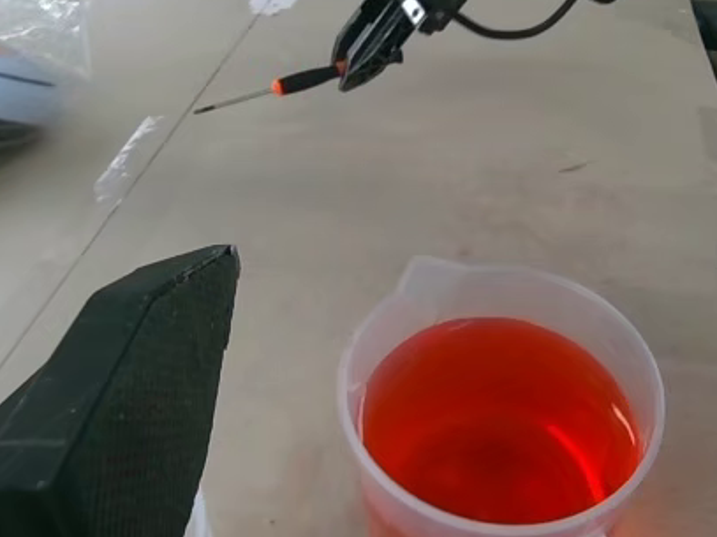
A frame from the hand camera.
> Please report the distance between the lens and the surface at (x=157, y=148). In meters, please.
That's 0.462 m.
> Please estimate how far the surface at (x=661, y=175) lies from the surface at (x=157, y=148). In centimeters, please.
About 31.8 cm.
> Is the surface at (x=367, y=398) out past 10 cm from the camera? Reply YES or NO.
YES
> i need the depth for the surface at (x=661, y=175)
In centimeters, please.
Estimated at 40.2 cm.
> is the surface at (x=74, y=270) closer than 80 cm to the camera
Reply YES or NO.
YES
